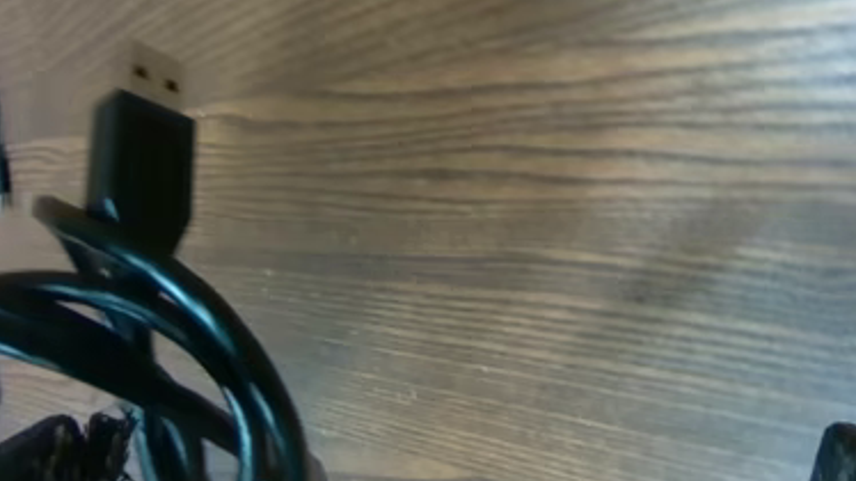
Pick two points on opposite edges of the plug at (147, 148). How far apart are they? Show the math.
Real span ~ 1.7 cm
Endpoints: (91, 145), (194, 151)
Apparent span = sqrt((194 - 91)**2 + (151 - 145)**2) = 103 px
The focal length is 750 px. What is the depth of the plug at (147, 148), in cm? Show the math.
Distance = focal length * real span / apparent span = 750 * 1.7 / 103 = 12.4 cm
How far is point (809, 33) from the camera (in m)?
0.198
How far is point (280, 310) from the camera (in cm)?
35.9
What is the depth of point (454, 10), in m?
0.269
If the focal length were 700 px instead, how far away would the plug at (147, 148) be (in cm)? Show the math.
Distance = focal length * real span / apparent span = 700 * 1.7 / 103 = 11.6 cm
